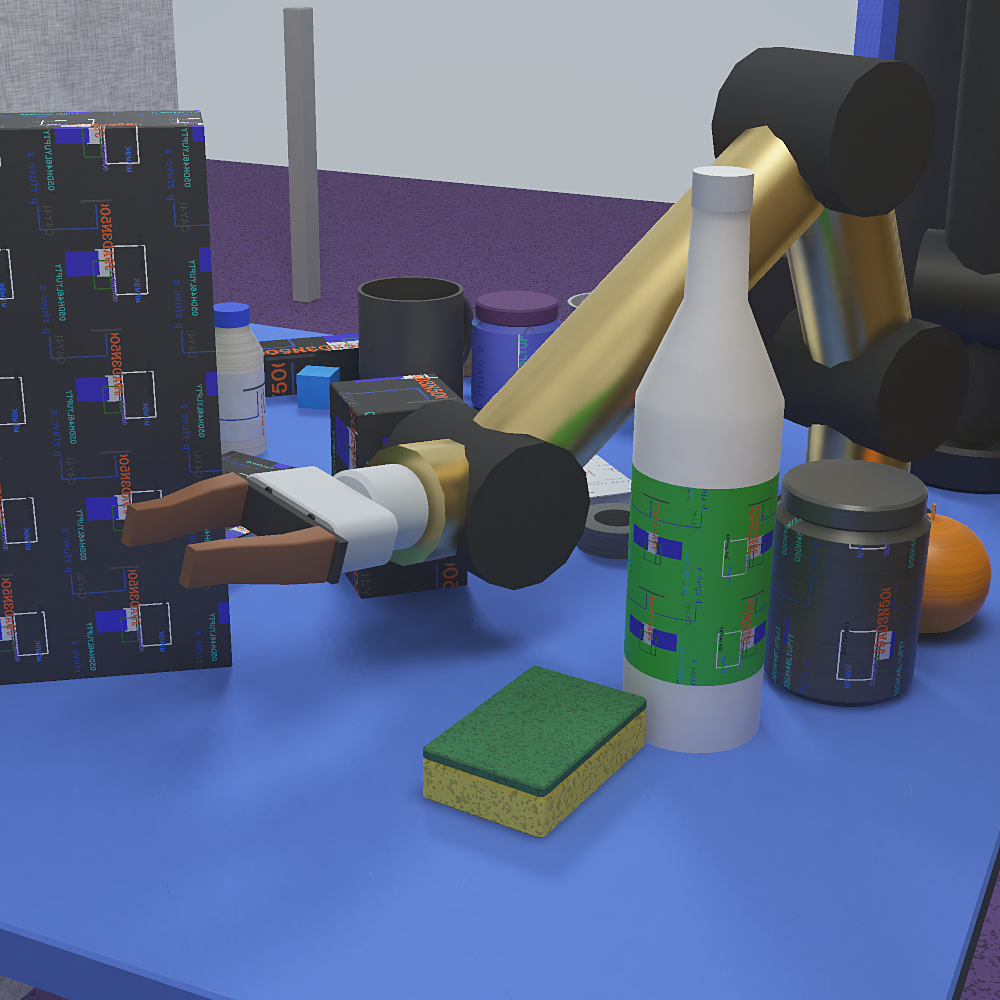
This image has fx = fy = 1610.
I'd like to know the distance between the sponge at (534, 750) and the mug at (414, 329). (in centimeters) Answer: 61.0cm
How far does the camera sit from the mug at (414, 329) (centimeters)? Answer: 134.2cm
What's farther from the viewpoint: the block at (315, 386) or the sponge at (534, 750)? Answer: The block
